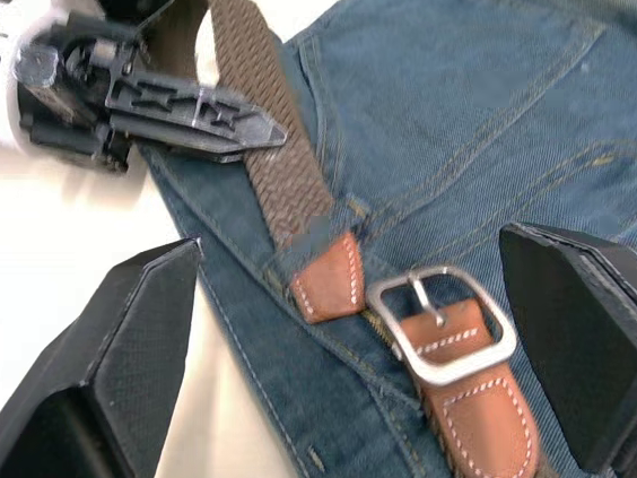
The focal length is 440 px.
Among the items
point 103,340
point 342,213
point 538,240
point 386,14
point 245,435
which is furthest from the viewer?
point 386,14

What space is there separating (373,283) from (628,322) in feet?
0.373

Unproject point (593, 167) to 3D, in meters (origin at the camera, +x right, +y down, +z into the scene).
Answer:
(0.120, -0.031, 0.191)

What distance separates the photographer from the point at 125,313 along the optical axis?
0.222ft

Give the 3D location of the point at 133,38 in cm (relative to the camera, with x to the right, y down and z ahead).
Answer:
(-7.9, -8.6, 19.0)

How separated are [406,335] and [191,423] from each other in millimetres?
82

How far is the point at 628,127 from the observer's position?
198 mm

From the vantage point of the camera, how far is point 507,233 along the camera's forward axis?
0.322 feet

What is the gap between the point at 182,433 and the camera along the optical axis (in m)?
0.159

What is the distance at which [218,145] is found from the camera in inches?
8.16

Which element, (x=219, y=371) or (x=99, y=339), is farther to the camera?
(x=219, y=371)

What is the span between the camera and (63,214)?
242 mm

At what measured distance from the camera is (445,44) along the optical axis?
0.849 ft

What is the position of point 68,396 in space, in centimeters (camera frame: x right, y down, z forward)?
(-3.2, 2.0, 5.8)

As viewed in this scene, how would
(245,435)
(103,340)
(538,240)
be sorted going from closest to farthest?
(103,340)
(538,240)
(245,435)

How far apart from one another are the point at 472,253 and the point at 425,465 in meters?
0.083

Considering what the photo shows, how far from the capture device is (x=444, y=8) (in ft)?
0.915

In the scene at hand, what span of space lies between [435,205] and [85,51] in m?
0.161

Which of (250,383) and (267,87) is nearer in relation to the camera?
(250,383)

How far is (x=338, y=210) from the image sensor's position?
0.636ft

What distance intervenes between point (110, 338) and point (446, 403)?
104 mm

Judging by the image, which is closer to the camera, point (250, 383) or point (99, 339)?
point (99, 339)

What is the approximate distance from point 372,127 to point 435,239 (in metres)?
0.078
